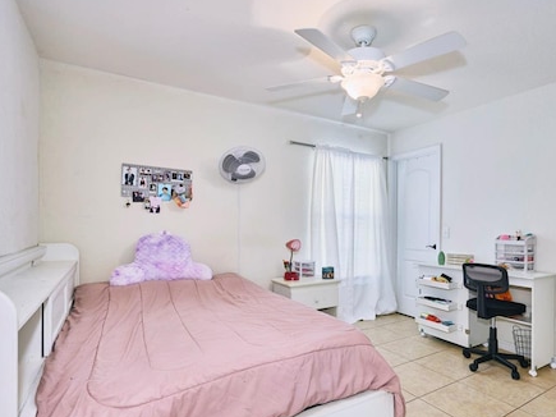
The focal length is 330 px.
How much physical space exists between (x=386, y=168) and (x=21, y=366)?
403cm

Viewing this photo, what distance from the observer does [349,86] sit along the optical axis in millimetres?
2062

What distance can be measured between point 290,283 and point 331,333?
1670 millimetres

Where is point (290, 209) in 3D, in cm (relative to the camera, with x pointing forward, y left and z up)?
(376, -18, -2)

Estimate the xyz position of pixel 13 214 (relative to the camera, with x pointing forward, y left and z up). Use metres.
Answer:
(2.09, 1.46, -0.04)

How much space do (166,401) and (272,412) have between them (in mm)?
404

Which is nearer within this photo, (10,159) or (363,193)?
(10,159)

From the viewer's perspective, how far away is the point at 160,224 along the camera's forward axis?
125 inches

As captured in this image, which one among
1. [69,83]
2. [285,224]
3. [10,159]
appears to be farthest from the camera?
[285,224]

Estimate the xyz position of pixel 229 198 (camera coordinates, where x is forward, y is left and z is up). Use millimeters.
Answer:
(3466, 462, 87)

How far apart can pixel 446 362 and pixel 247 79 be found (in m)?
3.04

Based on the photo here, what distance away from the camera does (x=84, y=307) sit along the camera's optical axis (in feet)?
7.42

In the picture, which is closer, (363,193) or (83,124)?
(83,124)

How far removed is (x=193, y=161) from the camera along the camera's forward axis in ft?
10.9

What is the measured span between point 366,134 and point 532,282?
102 inches

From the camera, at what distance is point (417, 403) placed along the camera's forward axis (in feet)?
6.78

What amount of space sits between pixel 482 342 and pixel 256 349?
2.68m

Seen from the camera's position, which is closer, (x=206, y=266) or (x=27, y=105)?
(x=27, y=105)

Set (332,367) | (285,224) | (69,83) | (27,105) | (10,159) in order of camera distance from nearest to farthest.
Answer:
(332,367) → (10,159) → (27,105) → (69,83) → (285,224)

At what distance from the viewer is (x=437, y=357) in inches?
108

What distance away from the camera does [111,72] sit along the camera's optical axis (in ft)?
10.0

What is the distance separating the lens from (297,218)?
379cm

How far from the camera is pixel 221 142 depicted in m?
3.46
